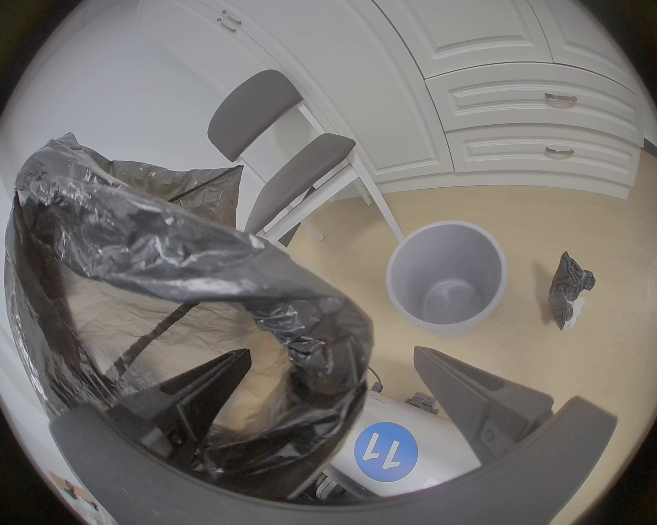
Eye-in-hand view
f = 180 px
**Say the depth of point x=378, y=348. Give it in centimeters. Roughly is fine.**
I'd estimate 52 cm.

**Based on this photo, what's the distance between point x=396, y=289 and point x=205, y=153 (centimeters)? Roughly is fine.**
Estimated: 117 cm.

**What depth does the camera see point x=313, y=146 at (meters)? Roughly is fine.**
Roughly 0.55 m.

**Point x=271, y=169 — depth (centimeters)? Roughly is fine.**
Maybe 107 cm.

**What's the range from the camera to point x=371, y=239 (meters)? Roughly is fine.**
Roughly 0.78 m from the viewpoint.

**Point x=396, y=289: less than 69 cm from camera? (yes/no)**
Yes.

